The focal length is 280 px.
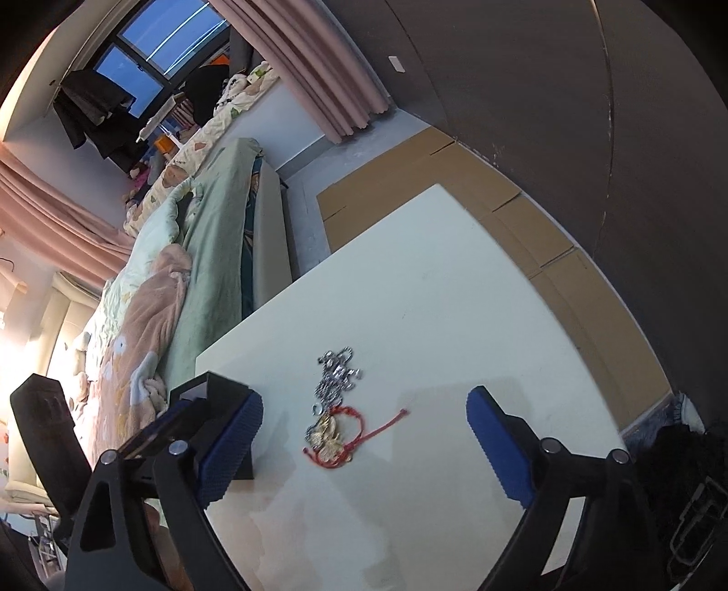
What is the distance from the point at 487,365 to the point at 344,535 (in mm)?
184

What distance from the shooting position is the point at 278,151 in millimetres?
1473

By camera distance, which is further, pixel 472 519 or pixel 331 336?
pixel 331 336

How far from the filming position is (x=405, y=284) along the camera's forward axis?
25.9 centimetres

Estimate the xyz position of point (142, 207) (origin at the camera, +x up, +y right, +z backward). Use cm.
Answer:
(73.5, -155.9, -140.1)

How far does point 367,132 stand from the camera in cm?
140.5

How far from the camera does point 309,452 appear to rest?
233mm

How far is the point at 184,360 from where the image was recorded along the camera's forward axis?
438mm

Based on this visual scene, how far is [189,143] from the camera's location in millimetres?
1227

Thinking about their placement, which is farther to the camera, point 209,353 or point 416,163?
point 416,163

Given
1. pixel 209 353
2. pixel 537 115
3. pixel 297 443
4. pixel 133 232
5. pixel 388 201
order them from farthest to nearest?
pixel 133 232
pixel 388 201
pixel 537 115
pixel 209 353
pixel 297 443

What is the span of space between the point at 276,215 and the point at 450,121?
836 mm

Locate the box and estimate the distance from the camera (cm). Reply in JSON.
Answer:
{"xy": [209, 387], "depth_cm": 25.8}

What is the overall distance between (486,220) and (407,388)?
28.57 inches

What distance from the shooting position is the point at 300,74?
1.020 metres

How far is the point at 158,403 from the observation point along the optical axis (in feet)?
1.310

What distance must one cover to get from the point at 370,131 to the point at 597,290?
1.442 meters

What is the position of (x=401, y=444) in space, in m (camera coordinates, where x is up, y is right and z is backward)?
(-0.102, 0.029, -0.197)
